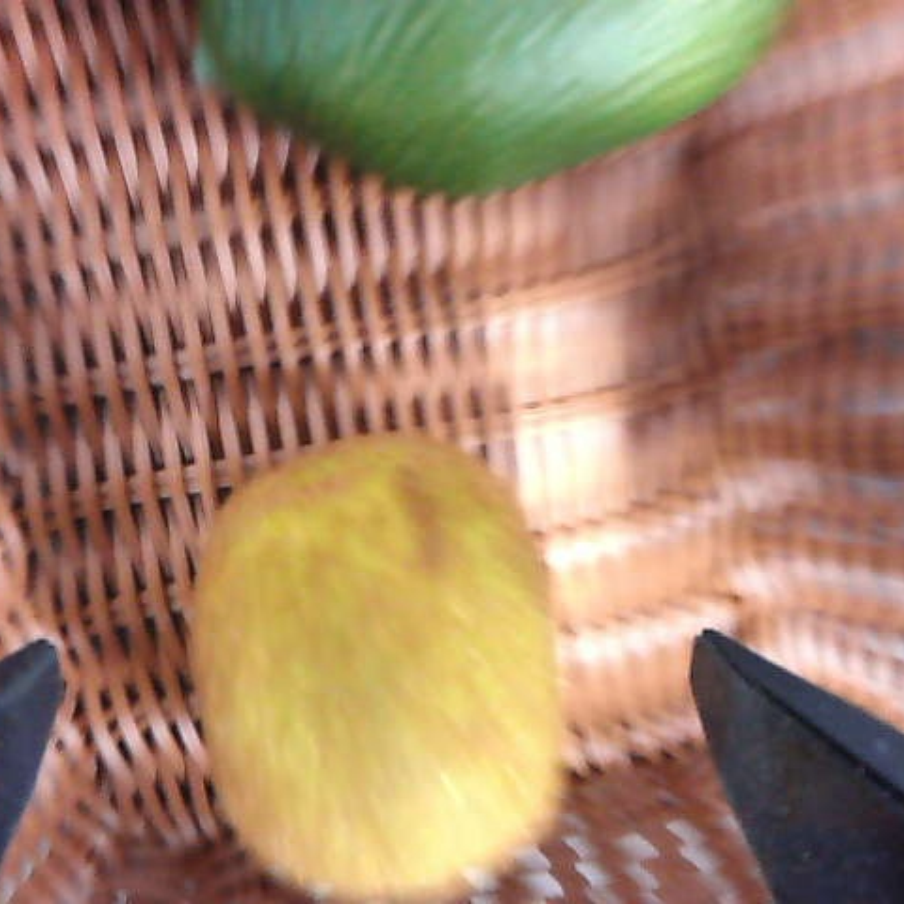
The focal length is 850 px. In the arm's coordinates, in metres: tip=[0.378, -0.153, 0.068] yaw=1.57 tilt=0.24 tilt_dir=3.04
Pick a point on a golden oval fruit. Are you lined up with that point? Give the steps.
Golden oval fruit: pixel (375, 661)
Going straight down, the gripper lands at: (386, 658)
Gap right in the picture ~ -0.002 m
Gap up in the picture ~ 0.004 m
Picture right, in the arm's axes = (cos(yaw), sin(yaw)) = (cos(1.57), sin(1.57)) = (0.001, 1.000)
Picture up, in the arm's axes = (-sin(yaw), cos(yaw)) = (-1.000, 0.001)
Move = gap right * picture right + gap up * picture up = -0.002 * (0.001, 1.000) + 0.004 * (-1.000, 0.001) = (-0.004, -0.002) m
Goal = tip + move = (0.378, -0.153) + (-0.004, -0.002) = (0.374, -0.155) m
Distance to move = sqrt((-0.004)**2 + (-0.002)**2) = 0.004 m
Lined up (within 0.02 m)? 0.004 < 0.02, so yes
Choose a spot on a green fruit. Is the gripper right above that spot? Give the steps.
Green fruit: pixel (488, 78)
Going straight down, the gripper lands at: (386, 658)
Gap right in the picture ~ 0.013 m
Gap up in the picture ~ 0.077 m
Picture right, in the arm's axes = (cos(yaw), sin(yaw)) = (cos(1.57), sin(1.57)) = (0.001, 1.000)
Picture up, in the arm's axes = (-sin(yaw), cos(yaw)) = (-1.000, 0.001)
Move = gap right * picture right + gap up * picture up = 0.013 * (0.001, 1.000) + 0.077 * (-1.000, 0.001) = (-0.077, 0.013) m
Goal = tip + move = (0.378, -0.153) + (-0.077, 0.013) = (0.301, -0.140) m
Distance to move = sqrt((-0.077)**2 + 0.013**2) = 0.078 m
Lined up (within 0.02 m)? 0.078 >= 0.02, so no
